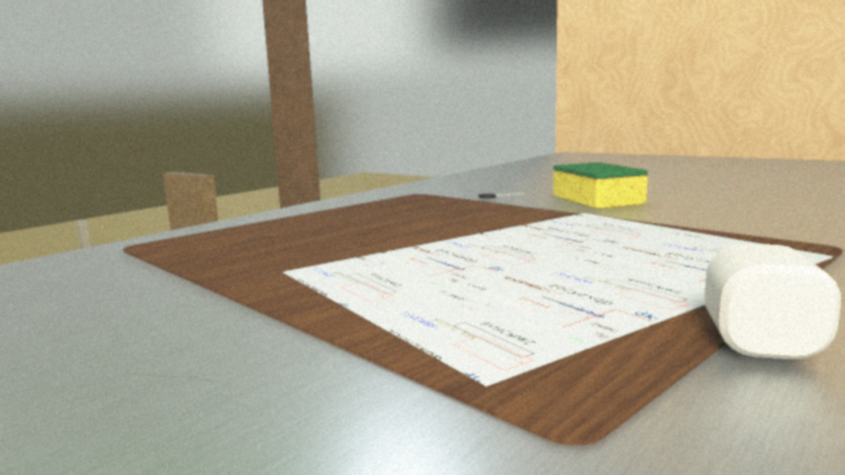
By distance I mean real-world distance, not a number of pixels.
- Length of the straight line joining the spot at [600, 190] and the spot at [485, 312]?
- 32.1 cm
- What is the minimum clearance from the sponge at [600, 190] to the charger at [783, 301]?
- 29.7 cm
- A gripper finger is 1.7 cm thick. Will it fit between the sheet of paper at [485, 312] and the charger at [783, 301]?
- No
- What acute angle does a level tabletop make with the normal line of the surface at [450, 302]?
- 90°
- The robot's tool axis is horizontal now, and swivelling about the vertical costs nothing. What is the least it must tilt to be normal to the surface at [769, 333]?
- 0°
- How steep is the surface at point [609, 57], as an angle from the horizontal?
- 90°
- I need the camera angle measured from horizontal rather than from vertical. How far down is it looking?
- 13°
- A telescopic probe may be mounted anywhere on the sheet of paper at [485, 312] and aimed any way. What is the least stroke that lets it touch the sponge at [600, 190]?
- 3.7 cm
